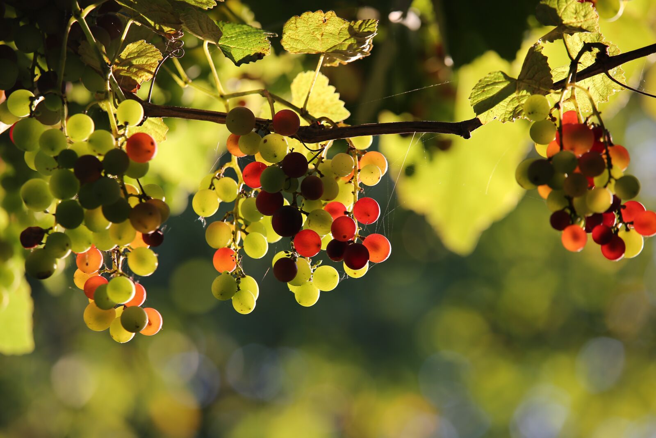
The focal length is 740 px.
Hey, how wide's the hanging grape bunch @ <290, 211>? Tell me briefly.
About 10.4 cm across.
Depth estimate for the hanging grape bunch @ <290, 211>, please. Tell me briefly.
39.1 cm or so.
